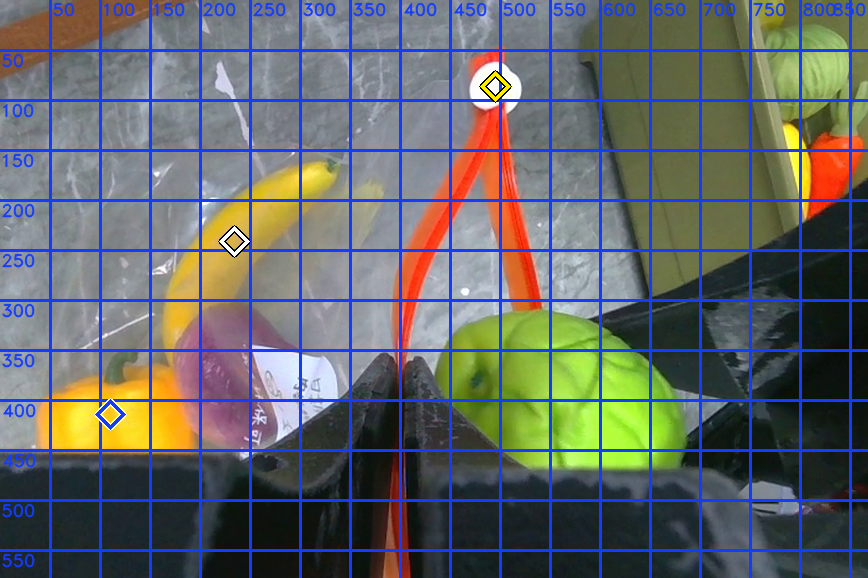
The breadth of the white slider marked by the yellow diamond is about 1.7 cm.
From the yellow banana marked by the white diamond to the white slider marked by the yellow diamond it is 16.8 cm.
